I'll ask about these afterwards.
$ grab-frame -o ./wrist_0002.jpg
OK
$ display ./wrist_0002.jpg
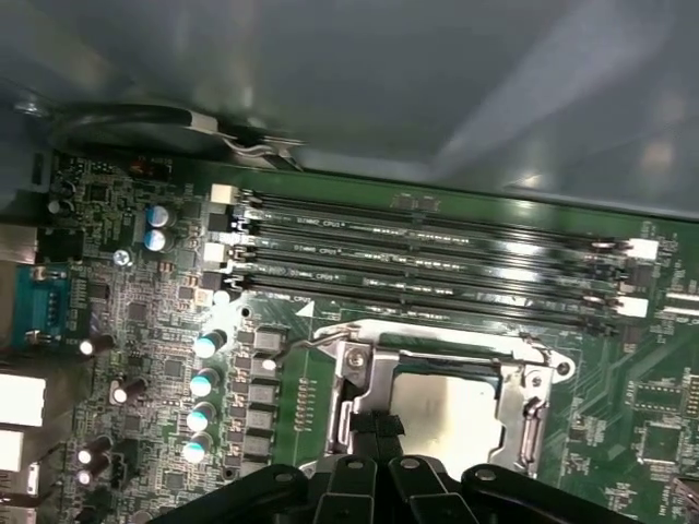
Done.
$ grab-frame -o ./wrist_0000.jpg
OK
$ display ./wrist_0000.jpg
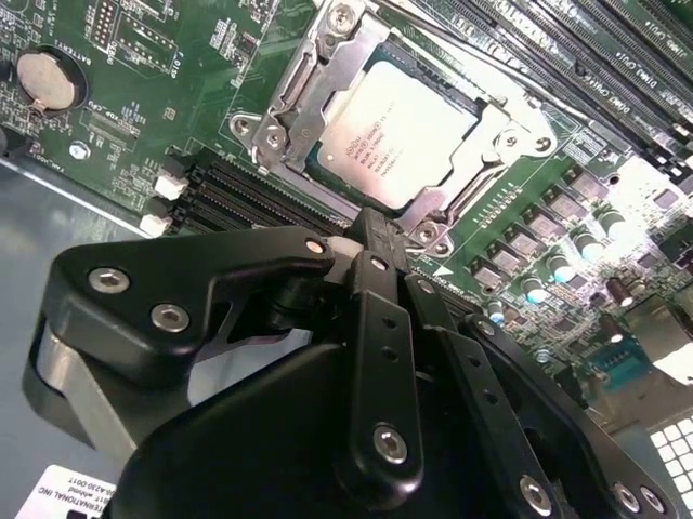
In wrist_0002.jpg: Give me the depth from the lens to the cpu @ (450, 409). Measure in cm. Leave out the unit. 16.5
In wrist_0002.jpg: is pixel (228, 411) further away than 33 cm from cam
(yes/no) No.
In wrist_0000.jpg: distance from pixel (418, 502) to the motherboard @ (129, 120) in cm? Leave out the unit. 16.5
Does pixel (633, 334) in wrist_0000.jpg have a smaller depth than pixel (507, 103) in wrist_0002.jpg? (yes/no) No.
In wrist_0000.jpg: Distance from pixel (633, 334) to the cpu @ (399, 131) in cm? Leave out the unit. 14.0
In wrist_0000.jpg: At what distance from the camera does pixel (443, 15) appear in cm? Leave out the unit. 13.3
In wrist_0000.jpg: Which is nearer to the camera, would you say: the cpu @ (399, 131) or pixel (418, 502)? pixel (418, 502)
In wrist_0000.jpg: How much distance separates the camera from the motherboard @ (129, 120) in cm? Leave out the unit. 16.5
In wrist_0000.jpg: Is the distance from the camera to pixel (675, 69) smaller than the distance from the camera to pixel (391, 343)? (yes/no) No.
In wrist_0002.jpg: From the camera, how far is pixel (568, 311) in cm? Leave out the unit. 16.7
